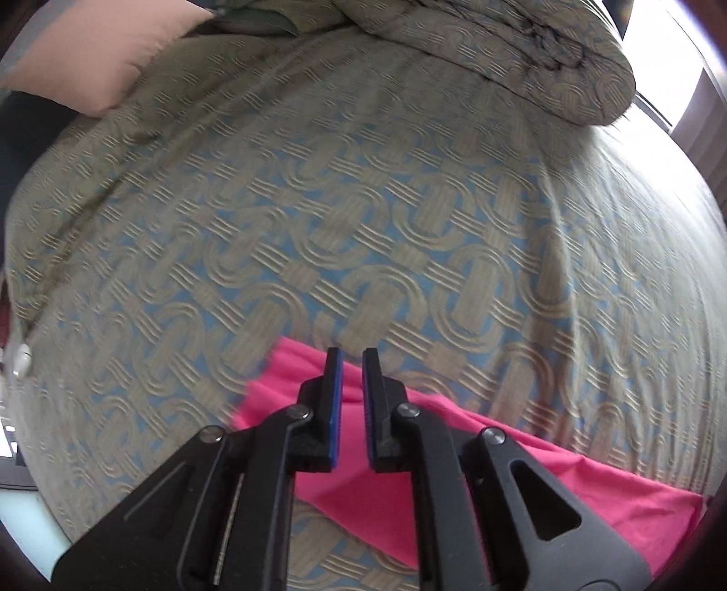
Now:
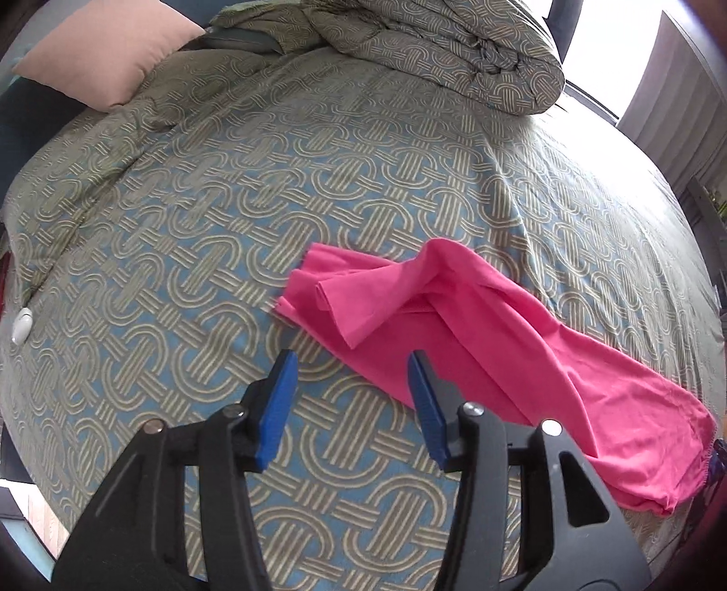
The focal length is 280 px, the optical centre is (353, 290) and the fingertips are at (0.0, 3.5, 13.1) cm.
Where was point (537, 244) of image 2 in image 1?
[585, 336]
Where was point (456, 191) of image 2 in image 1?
[493, 251]
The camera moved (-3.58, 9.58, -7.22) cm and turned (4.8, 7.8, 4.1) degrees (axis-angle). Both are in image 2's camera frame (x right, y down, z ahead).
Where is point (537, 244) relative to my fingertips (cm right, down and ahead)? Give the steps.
Match in image 1: (585, 336)
Lens distortion: too large to triangulate
Depth by eye: about 27.0 cm
Right of the camera: about 21.3 cm
Down from the camera: about -5.3 cm
From the fingertips = (right, down, depth) - fingertips = (21.3, -5.3, 27.0) - (0.0, 3.5, 13.1) = (21.3, -8.8, 13.9) cm
Is that point where the fingertips would close? no
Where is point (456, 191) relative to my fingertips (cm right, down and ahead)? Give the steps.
Match in image 1: (493, 251)
Lens distortion: too large to triangulate
Depth by eye: about 29.9 cm
Right of the camera: about 12.1 cm
Down from the camera: about -11.7 cm
From the fingertips = (right, down, depth) - fingertips = (12.1, -11.7, 29.9) - (0.0, 3.5, 13.1) = (12.1, -15.2, 16.8) cm
Is that point where the fingertips would close? no
